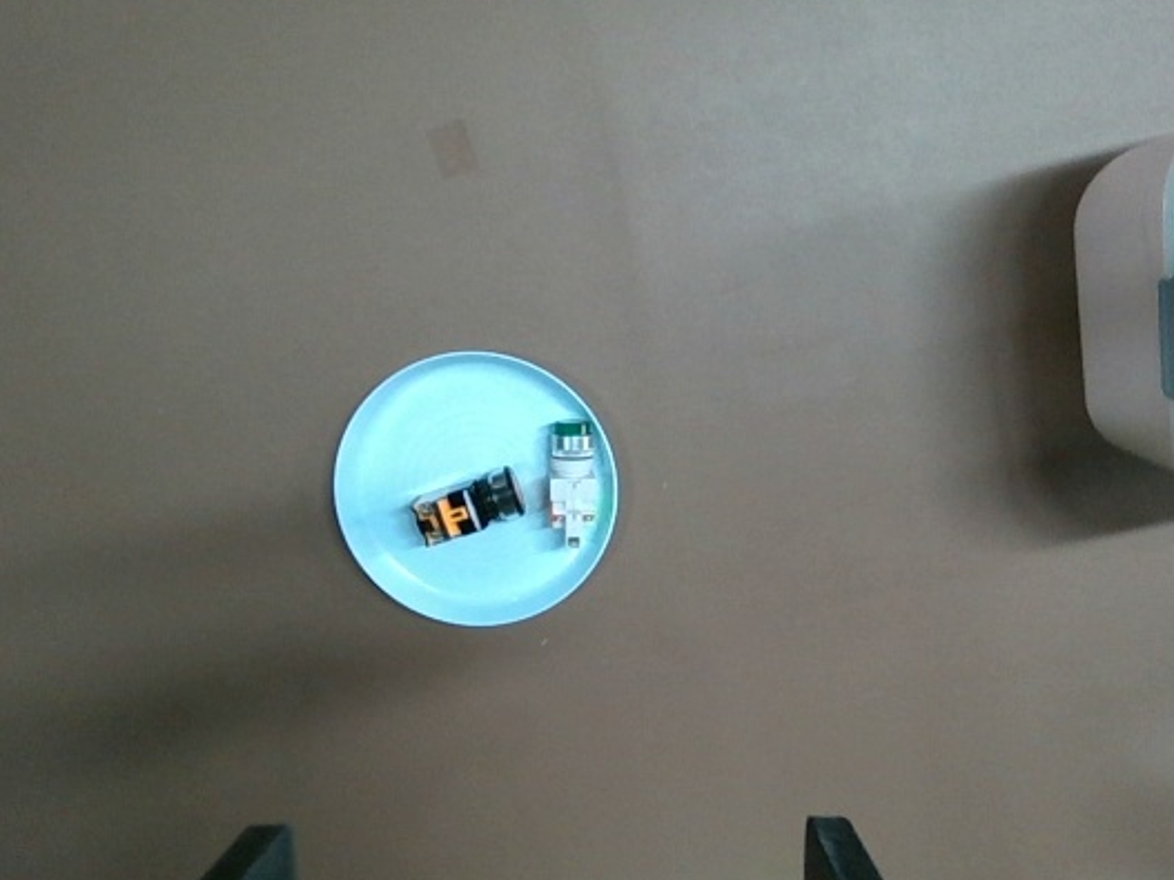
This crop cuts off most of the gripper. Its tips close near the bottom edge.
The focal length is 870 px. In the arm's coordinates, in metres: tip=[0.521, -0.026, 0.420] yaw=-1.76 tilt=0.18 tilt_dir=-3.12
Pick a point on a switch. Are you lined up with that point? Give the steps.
Switch: pixel (468, 513)
Where the gripper would land: (569, 448)
Gap right in the picture ≈ -0.065 m
Gap up in the picture ≈ -0.041 m
Picture right, in the arm's axes = (cos(yaw), sin(yaw)) = (cos(-1.76), sin(-1.76)) = (-0.188, -0.982)
Picture up, in the arm's axes = (-sin(yaw), cos(yaw)) = (0.982, -0.188)
Move = gap right × picture right + gap up × picture up = -0.065 × (-0.188, -0.982) + (-0.041) × (0.982, -0.188) = (-0.028, 0.072) m
New position = tip + move = (0.521, -0.026) + (-0.028, 0.072) = (0.493, 0.046) m
Length of the move = √((-0.028)² + 0.072²) = 0.077 m
Lined up (within 0.02 m)? 0.077 ≥ 0.02, so no
